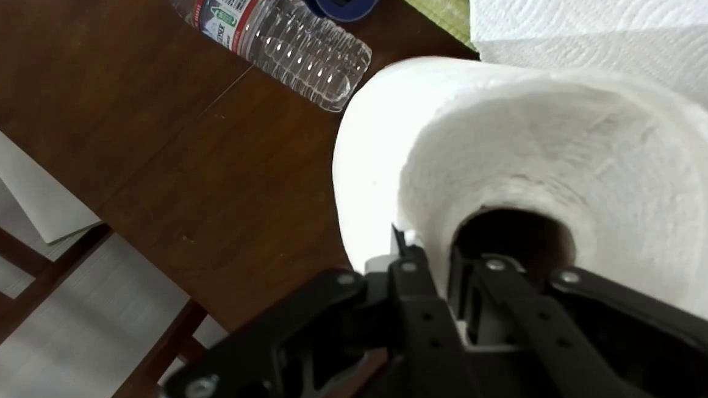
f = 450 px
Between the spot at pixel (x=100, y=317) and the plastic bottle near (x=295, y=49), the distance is 95.3 centimetres.
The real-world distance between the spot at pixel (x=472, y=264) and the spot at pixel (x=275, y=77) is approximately 30.9 centimetres.
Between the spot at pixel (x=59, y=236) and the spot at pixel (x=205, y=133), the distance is 55.4 centimetres.
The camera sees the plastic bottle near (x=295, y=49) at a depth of 37.1 centimetres.
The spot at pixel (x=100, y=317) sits 104.0 centimetres from the camera.
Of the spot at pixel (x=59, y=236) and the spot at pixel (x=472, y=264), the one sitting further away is the spot at pixel (x=59, y=236).
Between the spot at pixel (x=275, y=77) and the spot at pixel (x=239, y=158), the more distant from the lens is the spot at pixel (x=239, y=158).
